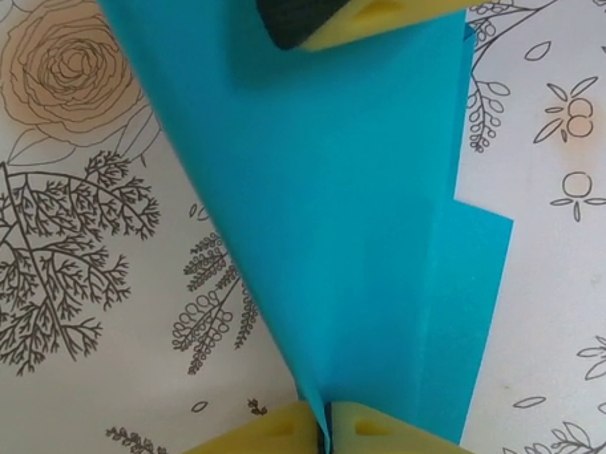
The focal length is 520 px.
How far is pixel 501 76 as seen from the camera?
110mm

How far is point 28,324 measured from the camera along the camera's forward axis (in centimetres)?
10.8

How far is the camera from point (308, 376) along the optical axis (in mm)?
91

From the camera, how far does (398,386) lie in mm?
95

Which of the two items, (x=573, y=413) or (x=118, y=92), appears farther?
(x=118, y=92)

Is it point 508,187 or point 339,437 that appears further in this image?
point 508,187

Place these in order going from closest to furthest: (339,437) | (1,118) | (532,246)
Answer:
(339,437)
(532,246)
(1,118)

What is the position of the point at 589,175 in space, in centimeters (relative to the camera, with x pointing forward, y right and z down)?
(10.3, 5.8, -1.0)

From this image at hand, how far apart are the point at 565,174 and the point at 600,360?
0.037 m

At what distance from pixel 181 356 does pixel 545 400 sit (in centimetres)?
7.0

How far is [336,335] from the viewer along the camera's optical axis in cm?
9.4

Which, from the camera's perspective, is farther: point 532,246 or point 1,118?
point 1,118

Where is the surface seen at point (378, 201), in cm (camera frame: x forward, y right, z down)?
(9.7, 1.4, -0.5)

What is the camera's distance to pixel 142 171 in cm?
11.3

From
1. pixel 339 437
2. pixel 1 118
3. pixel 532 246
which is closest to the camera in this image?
pixel 339 437

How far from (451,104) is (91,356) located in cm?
9.0

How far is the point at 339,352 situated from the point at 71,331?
0.056 meters

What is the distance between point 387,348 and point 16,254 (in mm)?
81

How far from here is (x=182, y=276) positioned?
10.7 centimetres

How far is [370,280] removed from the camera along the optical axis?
0.317ft

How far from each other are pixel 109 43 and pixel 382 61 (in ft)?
0.220

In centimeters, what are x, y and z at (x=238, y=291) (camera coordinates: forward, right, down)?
(10.5, -1.3, 1.3)

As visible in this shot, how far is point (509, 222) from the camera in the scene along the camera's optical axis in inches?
4.01
